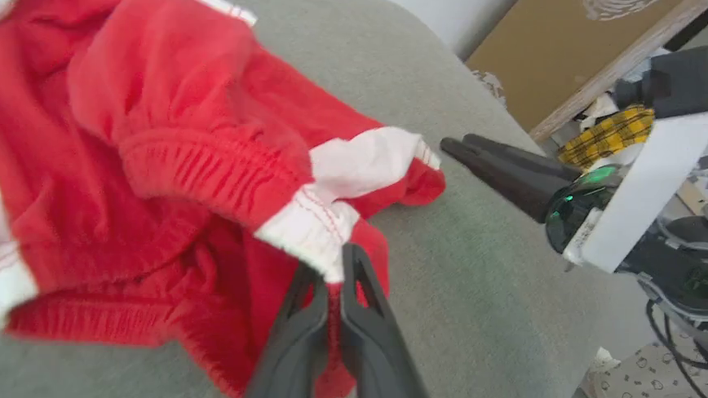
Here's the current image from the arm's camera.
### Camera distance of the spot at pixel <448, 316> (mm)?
About 265mm

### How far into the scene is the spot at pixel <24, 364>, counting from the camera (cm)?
About 13.3cm

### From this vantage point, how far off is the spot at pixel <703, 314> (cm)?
About 20.7cm

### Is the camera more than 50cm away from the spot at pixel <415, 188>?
No

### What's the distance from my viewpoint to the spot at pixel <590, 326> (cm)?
About 34.0cm

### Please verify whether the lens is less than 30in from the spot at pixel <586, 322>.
Yes

